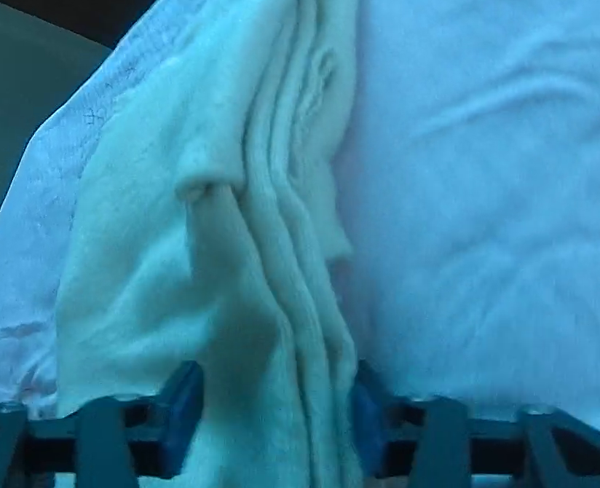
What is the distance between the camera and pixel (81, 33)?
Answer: Approx. 229.5 cm
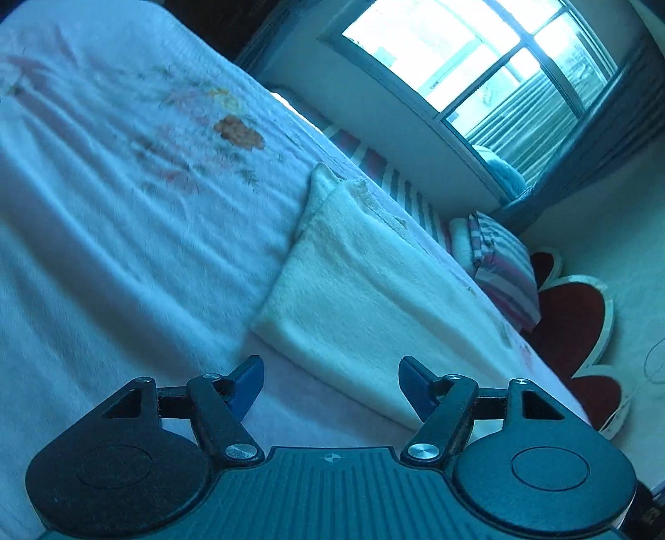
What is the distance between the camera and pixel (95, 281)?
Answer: Approx. 11.8 cm
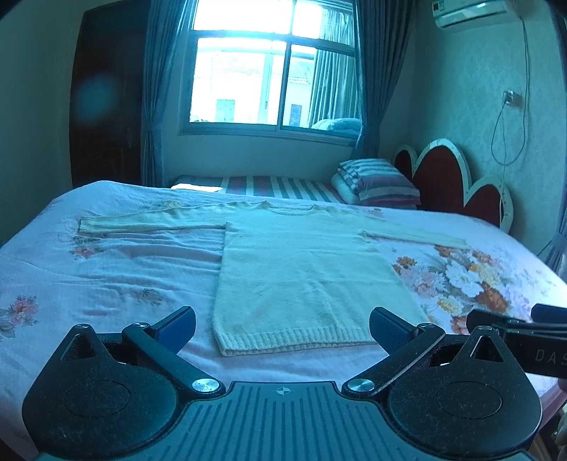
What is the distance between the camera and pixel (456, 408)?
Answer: Approx. 4.6 cm
